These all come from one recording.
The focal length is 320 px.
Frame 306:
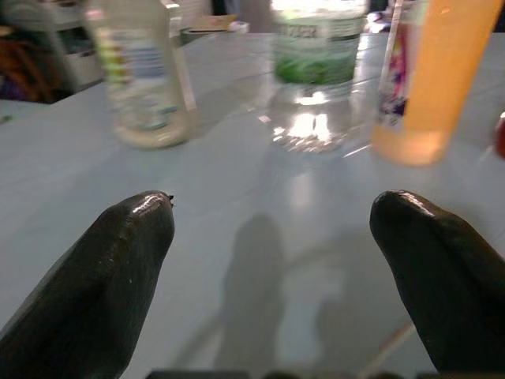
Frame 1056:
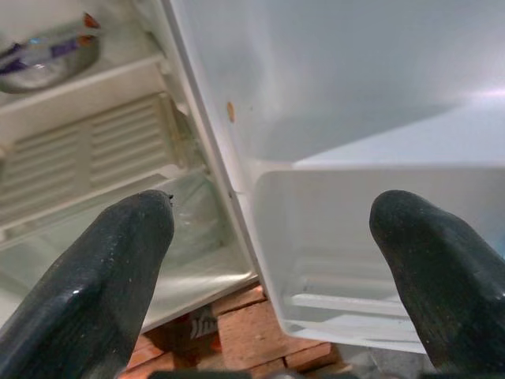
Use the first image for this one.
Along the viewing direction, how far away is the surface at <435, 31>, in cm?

17.7 cm

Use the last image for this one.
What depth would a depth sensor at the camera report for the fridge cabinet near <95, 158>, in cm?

54.6 cm

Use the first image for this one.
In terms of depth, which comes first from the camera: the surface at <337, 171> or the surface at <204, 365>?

the surface at <204, 365>

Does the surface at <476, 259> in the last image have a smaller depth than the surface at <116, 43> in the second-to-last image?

yep

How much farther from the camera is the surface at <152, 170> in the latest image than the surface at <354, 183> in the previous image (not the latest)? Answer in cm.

27.4 cm

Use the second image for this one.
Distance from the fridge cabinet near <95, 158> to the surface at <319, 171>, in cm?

43.5 cm

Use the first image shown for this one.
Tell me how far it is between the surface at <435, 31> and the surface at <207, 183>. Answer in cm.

17.0 cm

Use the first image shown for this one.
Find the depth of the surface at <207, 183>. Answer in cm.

23.8 cm

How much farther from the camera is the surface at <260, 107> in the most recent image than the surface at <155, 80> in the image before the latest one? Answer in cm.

3.5 cm

